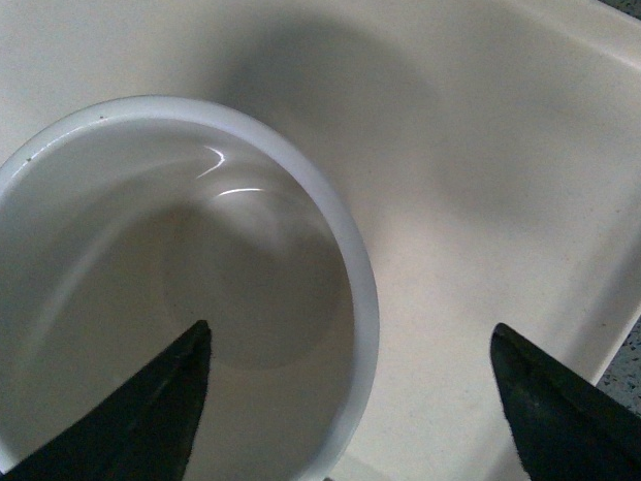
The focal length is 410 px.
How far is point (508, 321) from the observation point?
0.507 feet

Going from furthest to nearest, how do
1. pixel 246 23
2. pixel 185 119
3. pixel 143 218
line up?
1. pixel 246 23
2. pixel 143 218
3. pixel 185 119

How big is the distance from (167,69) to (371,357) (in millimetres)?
145

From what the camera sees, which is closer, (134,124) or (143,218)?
(134,124)

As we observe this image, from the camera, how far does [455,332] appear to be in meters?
0.156

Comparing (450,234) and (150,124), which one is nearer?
(150,124)

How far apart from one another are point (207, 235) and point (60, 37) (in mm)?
105

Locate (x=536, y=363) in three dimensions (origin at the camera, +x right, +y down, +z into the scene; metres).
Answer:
(0.044, 0.025, 0.083)

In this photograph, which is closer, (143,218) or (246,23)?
(143,218)

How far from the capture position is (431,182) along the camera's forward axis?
15.7 cm

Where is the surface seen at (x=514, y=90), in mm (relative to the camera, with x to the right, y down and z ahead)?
(73, -57, 155)

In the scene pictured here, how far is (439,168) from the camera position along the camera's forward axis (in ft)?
0.514

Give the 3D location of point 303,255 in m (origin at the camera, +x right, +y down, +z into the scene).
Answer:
(-0.006, 0.006, 0.160)

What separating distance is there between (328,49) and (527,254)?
0.360 feet

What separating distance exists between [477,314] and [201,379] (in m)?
0.107

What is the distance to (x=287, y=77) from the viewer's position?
0.161m

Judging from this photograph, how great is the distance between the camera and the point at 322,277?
160mm

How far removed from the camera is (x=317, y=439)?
0.288 feet

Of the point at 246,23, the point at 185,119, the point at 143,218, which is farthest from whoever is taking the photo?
the point at 246,23

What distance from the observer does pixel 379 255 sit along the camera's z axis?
0.518ft

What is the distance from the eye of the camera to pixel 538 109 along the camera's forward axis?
154mm

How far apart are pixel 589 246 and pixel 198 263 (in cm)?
14.9

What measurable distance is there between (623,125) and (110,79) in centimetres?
20.1
